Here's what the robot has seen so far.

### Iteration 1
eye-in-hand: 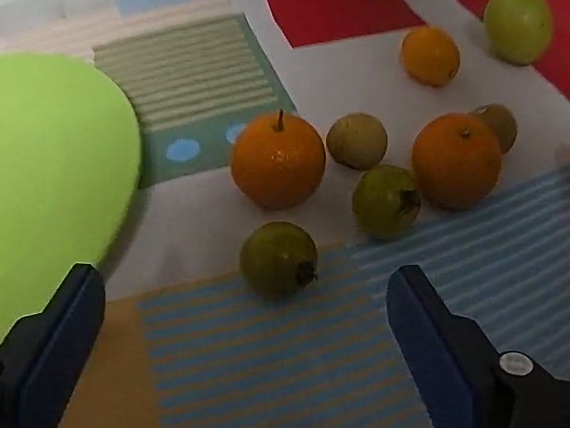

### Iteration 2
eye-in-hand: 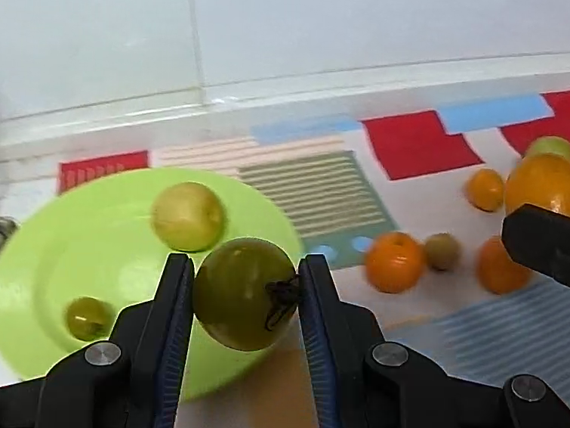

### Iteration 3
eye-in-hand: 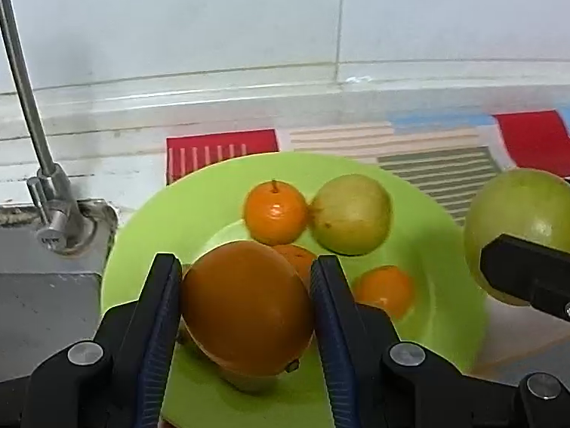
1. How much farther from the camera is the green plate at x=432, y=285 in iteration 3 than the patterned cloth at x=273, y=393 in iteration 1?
0.104 m
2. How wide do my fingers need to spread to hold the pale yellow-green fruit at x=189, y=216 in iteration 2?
0.051 m
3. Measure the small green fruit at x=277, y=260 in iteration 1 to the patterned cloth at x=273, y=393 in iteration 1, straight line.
0.047 m
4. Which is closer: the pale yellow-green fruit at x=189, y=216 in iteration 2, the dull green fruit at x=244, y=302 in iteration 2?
The dull green fruit
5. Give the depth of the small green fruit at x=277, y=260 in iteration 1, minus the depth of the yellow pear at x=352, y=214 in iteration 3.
-0.098 m
